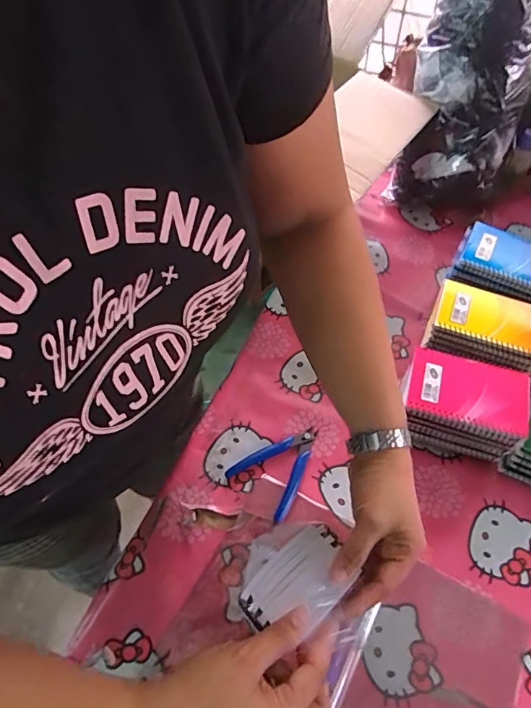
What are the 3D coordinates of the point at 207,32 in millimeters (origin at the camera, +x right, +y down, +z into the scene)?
(-24, -135, 204)

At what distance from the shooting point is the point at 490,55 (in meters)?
0.659

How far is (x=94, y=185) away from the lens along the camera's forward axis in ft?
0.682

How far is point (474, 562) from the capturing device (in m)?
0.478

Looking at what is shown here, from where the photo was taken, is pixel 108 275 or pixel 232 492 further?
pixel 232 492

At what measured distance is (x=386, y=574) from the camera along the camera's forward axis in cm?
34.6

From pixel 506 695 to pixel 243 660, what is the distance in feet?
0.972

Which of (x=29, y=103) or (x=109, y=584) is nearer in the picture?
(x=29, y=103)

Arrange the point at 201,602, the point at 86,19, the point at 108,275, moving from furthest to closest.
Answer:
the point at 201,602 → the point at 108,275 → the point at 86,19

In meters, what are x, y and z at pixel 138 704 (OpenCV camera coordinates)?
(-0.076, 0.211, 0.265)

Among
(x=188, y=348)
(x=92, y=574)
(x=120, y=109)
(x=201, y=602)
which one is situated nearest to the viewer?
(x=120, y=109)

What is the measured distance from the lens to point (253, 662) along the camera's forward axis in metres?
0.293

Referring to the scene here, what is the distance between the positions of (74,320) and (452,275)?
535 millimetres

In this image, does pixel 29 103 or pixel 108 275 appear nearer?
pixel 29 103

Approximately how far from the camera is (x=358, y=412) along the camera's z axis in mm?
388

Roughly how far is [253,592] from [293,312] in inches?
9.31

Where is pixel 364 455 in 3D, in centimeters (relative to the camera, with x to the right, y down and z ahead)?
(8.4, 8.7, 37.9)

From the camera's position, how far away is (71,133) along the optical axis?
19.3cm

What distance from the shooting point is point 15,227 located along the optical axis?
194 millimetres

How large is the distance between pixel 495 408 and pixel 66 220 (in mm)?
455

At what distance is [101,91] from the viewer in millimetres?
190

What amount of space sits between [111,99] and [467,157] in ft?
2.234

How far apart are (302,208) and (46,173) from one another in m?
0.212
